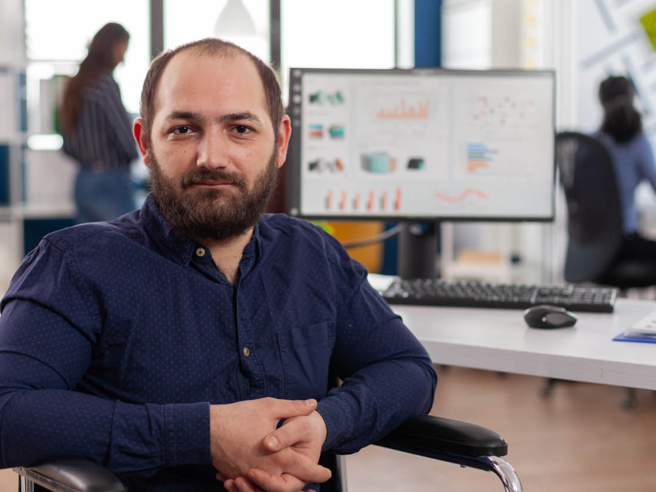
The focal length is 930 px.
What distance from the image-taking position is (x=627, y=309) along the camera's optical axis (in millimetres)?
1881

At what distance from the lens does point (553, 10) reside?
485 cm

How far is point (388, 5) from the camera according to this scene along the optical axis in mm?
6031

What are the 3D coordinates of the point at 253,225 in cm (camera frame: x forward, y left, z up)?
(139, 11, 3)

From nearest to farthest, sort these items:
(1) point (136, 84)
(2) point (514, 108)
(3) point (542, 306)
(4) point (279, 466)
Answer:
1. (4) point (279, 466)
2. (3) point (542, 306)
3. (2) point (514, 108)
4. (1) point (136, 84)

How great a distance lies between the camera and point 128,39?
414 centimetres

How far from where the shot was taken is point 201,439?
1177mm

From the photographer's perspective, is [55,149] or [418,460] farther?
[55,149]

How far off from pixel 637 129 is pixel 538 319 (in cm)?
264

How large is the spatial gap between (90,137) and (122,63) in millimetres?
390

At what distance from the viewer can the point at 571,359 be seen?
1454 millimetres

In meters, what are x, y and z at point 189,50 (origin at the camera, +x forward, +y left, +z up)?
(1.36, 0.20, 0.29)

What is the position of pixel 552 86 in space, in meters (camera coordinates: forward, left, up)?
(2.17, -0.53, 0.38)

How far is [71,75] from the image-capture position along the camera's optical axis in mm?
4560

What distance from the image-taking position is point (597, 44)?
4.93 metres

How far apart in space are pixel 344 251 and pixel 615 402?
2.60m

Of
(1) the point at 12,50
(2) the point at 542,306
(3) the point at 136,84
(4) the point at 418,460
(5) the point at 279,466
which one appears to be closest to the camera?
(5) the point at 279,466

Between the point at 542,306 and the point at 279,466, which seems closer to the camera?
the point at 279,466

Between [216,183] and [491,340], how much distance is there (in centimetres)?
58

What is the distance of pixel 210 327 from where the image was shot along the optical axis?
51.7 inches

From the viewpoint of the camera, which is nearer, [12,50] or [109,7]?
[12,50]

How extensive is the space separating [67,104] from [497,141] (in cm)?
250

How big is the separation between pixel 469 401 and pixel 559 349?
7.65ft
